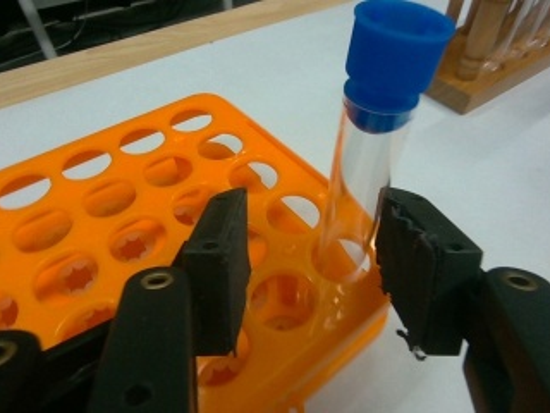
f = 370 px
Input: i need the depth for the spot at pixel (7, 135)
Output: 229 mm
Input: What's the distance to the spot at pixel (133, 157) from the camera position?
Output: 143 mm
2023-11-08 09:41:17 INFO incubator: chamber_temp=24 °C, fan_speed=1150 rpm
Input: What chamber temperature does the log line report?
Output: 24 °C
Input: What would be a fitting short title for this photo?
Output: Gripper around a stoppered test tube
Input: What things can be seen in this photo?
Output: An orange rack, a clear tube with a blue stopper, black gripper fingers, and a wooden rack holding clear tubes on a white surface.
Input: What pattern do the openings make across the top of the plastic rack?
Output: Rows of round holes
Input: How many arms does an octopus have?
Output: An octopus has eight arms.
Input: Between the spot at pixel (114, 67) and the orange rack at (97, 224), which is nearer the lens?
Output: the orange rack at (97, 224)
